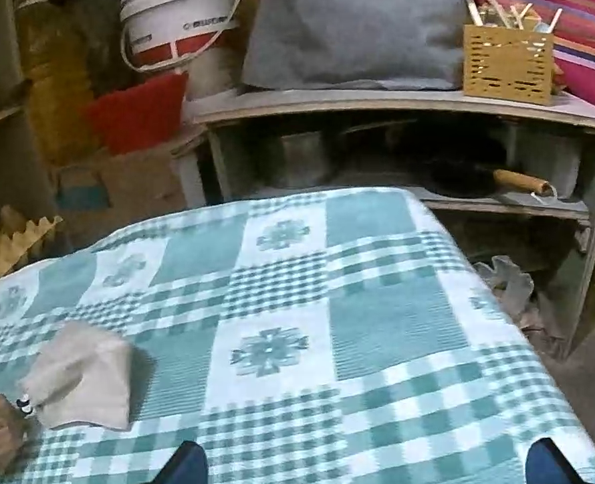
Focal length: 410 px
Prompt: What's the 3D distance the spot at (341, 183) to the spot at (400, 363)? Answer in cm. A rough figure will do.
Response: Looks like 66 cm.

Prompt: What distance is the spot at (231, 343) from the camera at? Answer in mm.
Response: It's about 265 mm away.

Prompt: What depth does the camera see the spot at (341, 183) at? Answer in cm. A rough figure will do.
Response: Looks like 85 cm.

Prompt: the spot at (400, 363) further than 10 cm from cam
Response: yes

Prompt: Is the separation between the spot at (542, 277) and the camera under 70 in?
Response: yes

